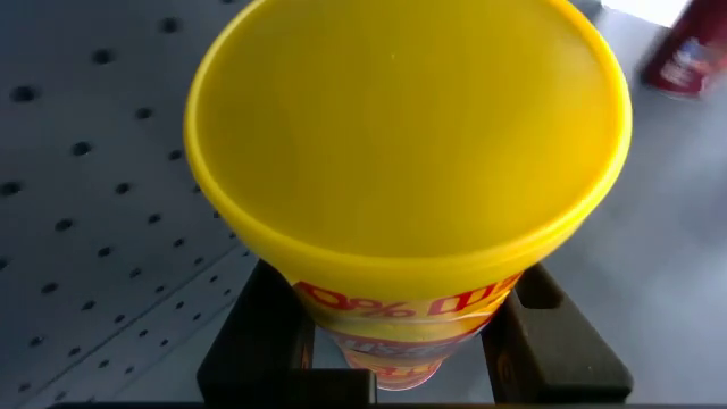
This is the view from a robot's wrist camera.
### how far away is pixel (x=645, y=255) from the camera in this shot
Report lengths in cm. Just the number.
26

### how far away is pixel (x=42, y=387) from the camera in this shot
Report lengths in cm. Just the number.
22

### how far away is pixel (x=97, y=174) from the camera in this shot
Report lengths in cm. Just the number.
18

